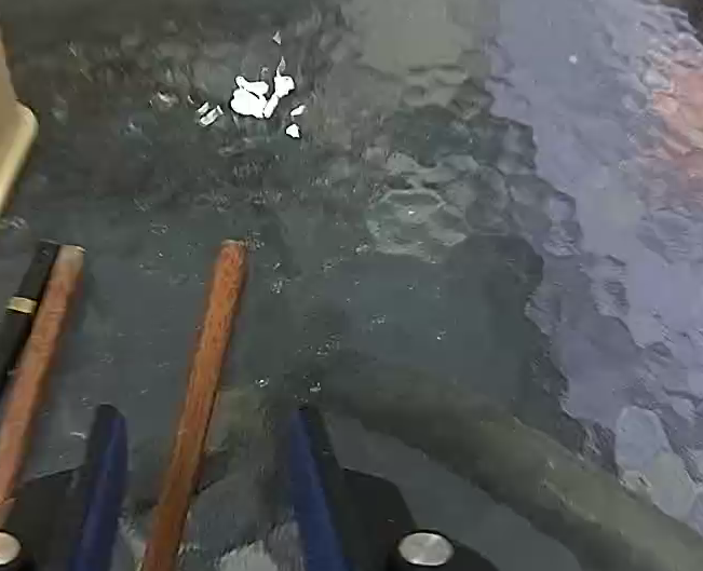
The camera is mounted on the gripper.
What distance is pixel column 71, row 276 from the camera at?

15.9 centimeters

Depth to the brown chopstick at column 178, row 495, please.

13.5 centimeters

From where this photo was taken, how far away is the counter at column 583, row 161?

21.4 centimeters

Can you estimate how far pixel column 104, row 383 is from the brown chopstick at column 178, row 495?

3.6 centimeters

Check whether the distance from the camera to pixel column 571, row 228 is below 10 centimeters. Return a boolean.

false

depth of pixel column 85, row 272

16.9 centimeters

